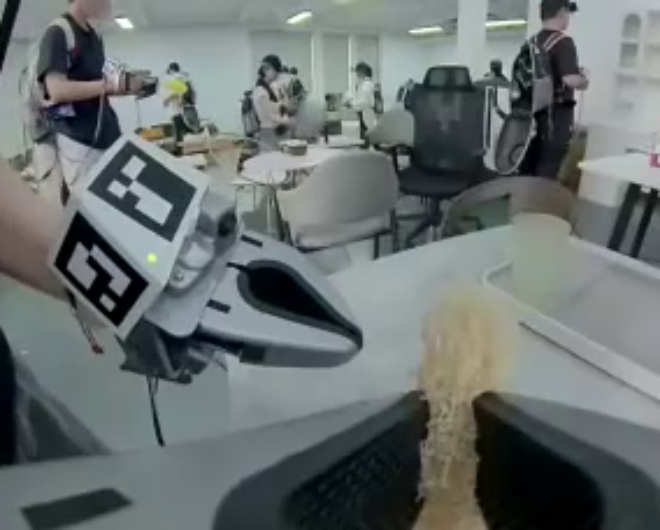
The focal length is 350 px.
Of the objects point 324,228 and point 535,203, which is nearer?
point 535,203

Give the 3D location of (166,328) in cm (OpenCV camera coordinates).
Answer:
(-8.7, 3.4, 19.2)

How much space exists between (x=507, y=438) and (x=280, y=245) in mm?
218

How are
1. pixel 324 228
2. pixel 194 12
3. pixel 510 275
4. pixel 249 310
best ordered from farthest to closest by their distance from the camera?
pixel 194 12, pixel 324 228, pixel 510 275, pixel 249 310

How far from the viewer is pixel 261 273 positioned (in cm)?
25.8

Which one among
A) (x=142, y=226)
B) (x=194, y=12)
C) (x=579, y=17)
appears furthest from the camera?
(x=194, y=12)

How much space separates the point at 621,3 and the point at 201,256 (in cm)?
375.2

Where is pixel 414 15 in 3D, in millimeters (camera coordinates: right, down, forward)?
(902, -3267, 3852)

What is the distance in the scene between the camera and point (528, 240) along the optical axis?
1.268ft

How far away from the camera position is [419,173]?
2.157 metres

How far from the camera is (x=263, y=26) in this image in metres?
4.516

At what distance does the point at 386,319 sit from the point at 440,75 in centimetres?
209.0

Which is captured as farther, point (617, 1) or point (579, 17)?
point (579, 17)

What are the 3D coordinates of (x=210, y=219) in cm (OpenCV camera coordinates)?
(-7.3, -2.6, 22.0)

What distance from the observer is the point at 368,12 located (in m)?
4.001

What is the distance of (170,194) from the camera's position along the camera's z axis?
0.209 meters

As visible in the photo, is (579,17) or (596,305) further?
(579,17)

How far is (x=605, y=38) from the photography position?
2.089m

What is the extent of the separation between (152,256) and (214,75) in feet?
17.483

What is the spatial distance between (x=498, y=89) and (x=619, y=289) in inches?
104.54

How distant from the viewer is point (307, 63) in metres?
4.864

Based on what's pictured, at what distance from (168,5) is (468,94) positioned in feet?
14.372

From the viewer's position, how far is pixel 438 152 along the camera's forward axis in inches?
84.40
